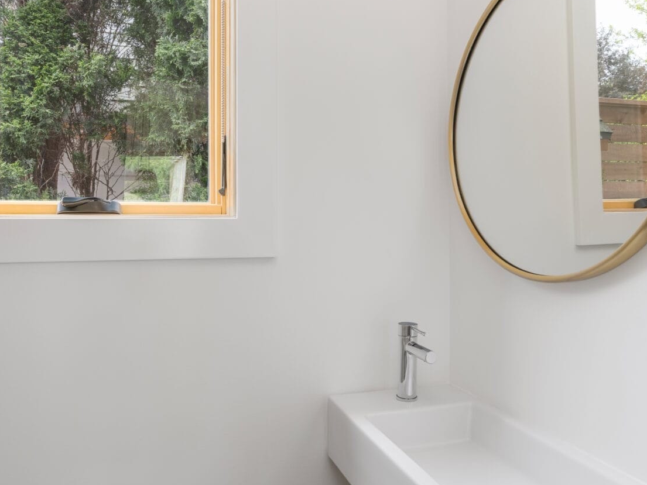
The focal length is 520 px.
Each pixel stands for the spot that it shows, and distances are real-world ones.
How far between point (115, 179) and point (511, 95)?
3.03 ft

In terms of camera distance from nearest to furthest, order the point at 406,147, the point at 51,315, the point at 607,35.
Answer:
1. the point at 607,35
2. the point at 51,315
3. the point at 406,147

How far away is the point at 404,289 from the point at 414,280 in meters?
0.04

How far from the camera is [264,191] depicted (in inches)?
47.7

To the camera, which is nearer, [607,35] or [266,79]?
[607,35]

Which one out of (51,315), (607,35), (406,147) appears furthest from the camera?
(406,147)

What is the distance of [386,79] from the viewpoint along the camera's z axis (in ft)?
4.31

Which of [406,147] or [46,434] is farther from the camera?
[406,147]

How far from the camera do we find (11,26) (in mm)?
1153

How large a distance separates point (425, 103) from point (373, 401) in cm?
76

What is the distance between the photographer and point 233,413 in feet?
3.98

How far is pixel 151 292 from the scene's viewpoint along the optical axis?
1154 mm

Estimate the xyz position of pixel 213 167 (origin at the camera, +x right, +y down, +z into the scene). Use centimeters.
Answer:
(-28, -19, 128)

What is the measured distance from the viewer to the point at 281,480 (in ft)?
4.10

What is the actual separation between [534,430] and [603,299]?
33cm

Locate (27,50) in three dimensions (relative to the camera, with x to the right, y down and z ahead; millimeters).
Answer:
(-682, -442, 1163)

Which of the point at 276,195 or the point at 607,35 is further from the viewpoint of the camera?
the point at 276,195

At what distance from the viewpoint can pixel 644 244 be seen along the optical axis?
83 cm

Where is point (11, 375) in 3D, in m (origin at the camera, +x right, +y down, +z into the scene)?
(-0.66, 0.28, 1.07)

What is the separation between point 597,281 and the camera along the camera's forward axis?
932 millimetres

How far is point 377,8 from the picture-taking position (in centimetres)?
131

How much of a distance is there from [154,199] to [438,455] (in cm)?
89
